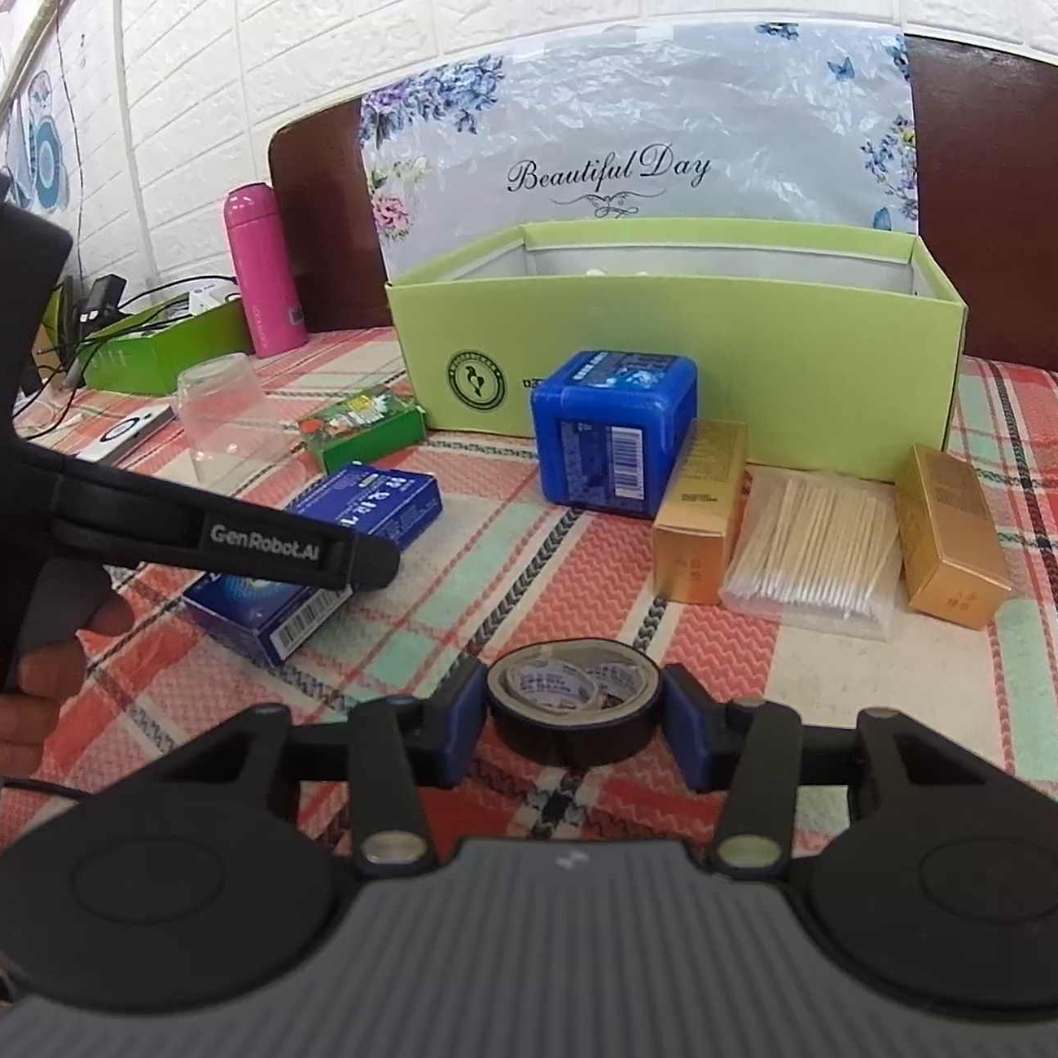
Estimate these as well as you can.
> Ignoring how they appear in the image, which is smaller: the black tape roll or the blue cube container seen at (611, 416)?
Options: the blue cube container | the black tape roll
the black tape roll
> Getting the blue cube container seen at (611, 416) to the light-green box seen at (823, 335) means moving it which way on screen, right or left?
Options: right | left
right
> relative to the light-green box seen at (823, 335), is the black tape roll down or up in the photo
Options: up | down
down
